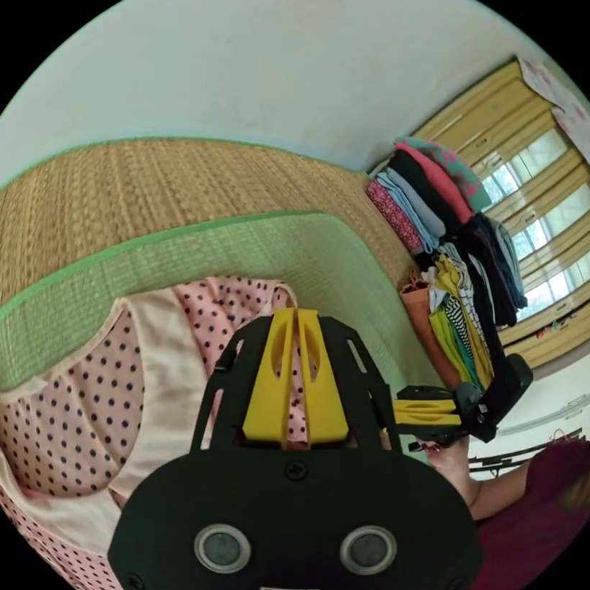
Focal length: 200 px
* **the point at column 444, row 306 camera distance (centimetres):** 48.3
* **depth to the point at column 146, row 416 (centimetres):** 15.4
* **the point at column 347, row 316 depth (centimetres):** 41.5
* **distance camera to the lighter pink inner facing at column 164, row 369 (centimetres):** 19.0
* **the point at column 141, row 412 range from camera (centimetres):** 15.6
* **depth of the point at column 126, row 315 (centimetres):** 19.1
